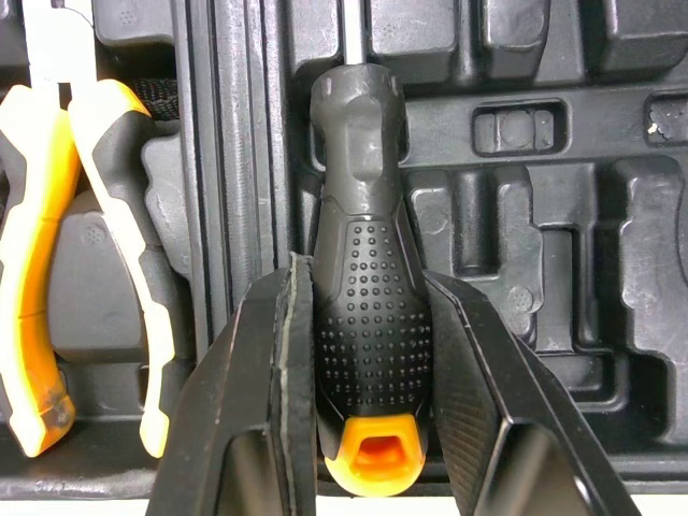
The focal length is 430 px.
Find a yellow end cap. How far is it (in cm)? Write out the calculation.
Position in the image: (381, 459)
Edge pixels: (325, 459), (422, 453)
Span in pixels = √((422 - 325)² + (459 - 453)²) = 97 px
Physical span ≈ 1.9 cm
Distance = focal length × physical span / span in pixels = 430 × 1.9 / 97 = 8.4 cm
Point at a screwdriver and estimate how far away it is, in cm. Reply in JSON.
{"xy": [373, 323], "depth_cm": 8.0}
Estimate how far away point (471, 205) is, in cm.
11.0
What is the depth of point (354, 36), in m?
0.103
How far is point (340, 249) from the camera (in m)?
0.086
